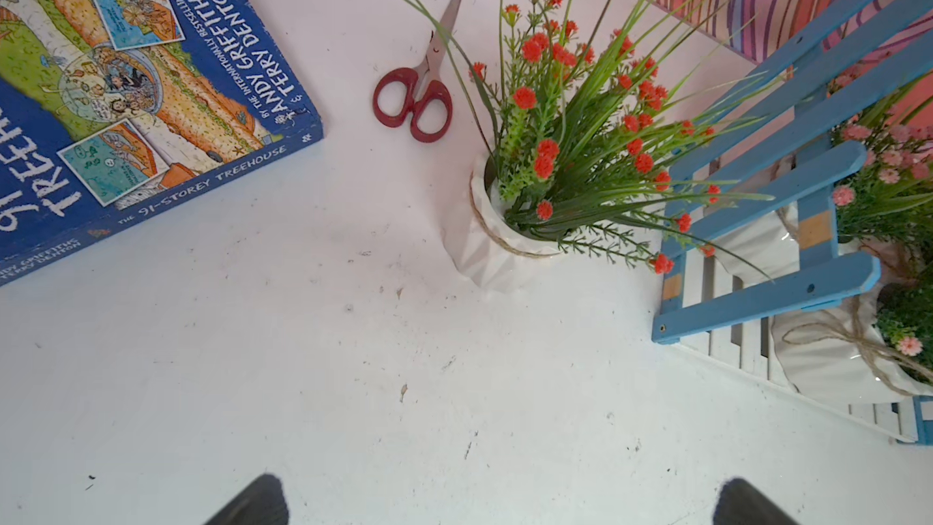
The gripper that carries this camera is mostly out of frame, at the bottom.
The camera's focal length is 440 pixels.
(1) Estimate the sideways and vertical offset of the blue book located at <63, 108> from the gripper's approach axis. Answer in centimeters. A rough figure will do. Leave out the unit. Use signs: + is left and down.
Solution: (25, -4)
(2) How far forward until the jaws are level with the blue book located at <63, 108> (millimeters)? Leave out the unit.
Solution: 196
